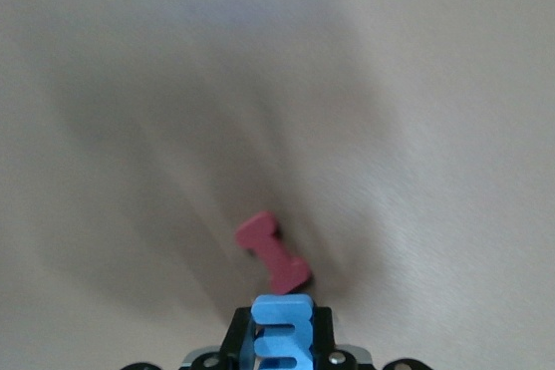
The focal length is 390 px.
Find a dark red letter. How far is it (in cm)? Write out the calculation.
Pixel: (275, 253)
Edges: (248, 219), (297, 289)
Apparent span = sqrt((297 - 248)^2 + (289 - 219)^2) = 85 px
Actual span: about 3.4 cm
Depth = focal length * actual span / apparent span = 390 * 3.4 / 85 = 15.6 cm
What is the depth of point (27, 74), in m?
0.148
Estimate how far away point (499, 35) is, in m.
0.149
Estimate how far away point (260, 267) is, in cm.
15.9
